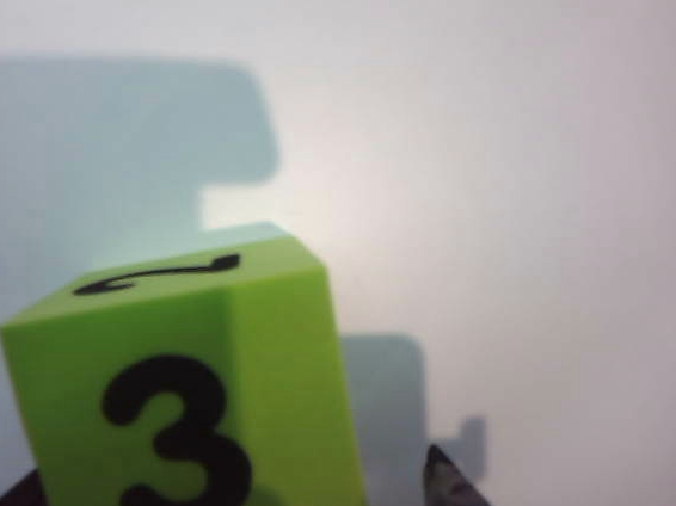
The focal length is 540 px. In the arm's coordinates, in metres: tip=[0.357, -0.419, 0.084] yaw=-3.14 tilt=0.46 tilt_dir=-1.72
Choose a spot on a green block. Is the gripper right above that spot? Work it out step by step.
Green block: pixel (180, 389)
Spot straight below the gripper: (250, 465)
Gap right in the picture ~ -0.011 m
Gap up in the picture ~ 0.018 m
Picture right, in the arm's axes = (cos(yaw), sin(yaw)) = (cos(-3.14), sin(-3.14)) = (-1.000, -0.002)
Picture up, in the arm's axes = (-sin(yaw), cos(yaw)) = (0.002, -1.000)
Move = gap right * picture right + gap up * picture up = -0.011 * (-1.000, -0.002) + 0.018 * (0.002, -1.000) = (0.011, -0.018) m
Target = tip + move = (0.357, -0.419) + (0.011, -0.018) = (0.368, -0.437) m
Distance to move = sqrt(0.011**2 + (-0.018)**2) = 0.021 m
Lined up (within 0.02 m)? 0.021 >= 0.02, so no
